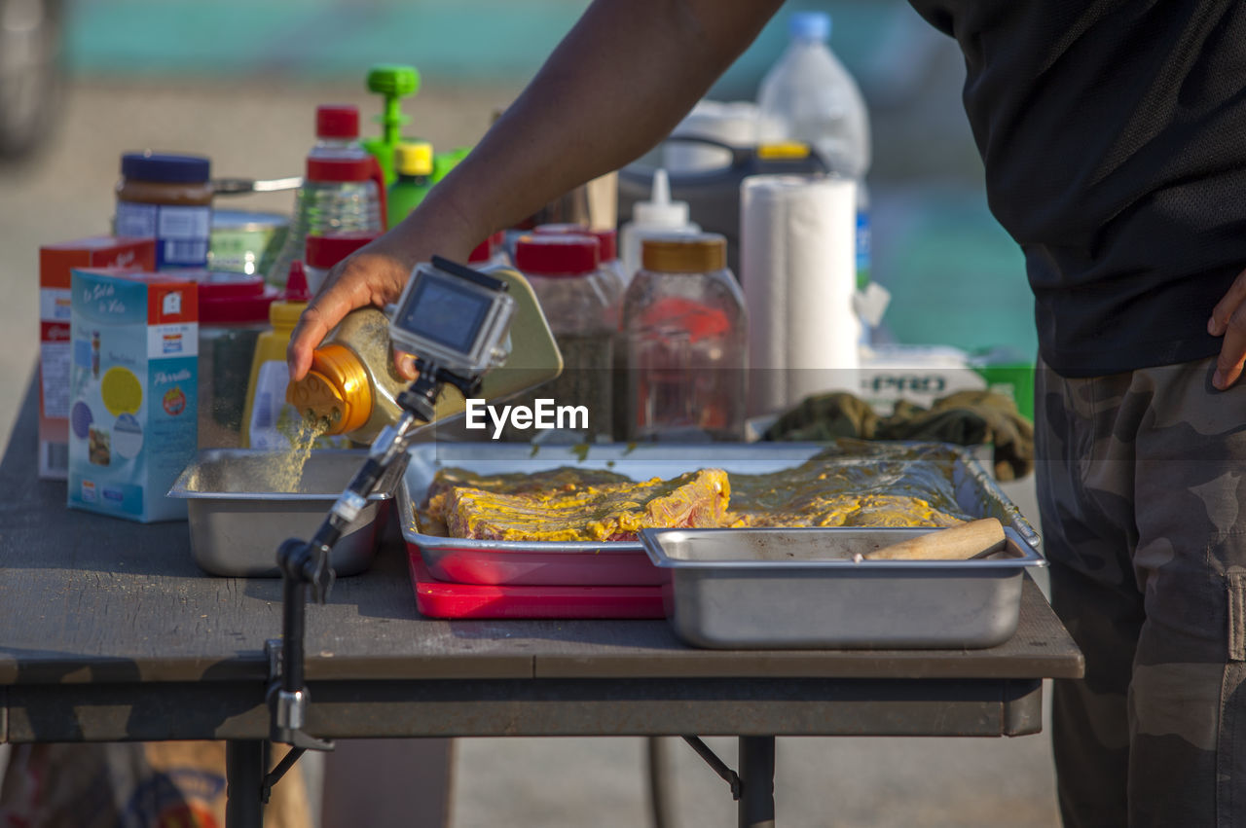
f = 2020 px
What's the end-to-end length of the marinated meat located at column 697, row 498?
Maybe 46 centimetres.
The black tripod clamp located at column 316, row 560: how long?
I make the black tripod clamp located at column 316, row 560 about 32 centimetres.
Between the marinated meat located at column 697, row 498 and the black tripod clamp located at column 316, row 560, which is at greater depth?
The marinated meat lies farther out.
